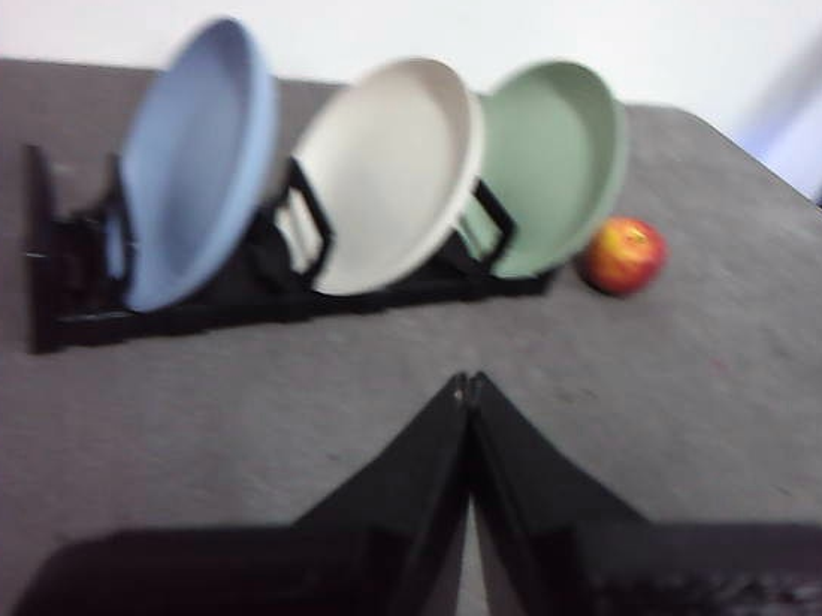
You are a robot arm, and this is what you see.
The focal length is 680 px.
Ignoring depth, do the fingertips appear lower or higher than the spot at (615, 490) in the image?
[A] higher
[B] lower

A

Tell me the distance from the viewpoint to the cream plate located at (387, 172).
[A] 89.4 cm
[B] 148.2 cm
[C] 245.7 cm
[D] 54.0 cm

D

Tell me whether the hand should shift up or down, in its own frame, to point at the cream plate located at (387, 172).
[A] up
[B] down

B

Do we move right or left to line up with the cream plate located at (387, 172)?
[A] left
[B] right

A

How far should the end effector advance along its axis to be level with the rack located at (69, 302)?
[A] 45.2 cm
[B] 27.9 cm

B

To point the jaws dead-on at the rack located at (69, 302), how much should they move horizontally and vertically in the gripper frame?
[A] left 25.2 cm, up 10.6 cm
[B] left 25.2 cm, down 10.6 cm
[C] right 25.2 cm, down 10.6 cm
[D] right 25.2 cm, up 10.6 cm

B

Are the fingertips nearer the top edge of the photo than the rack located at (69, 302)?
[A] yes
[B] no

B

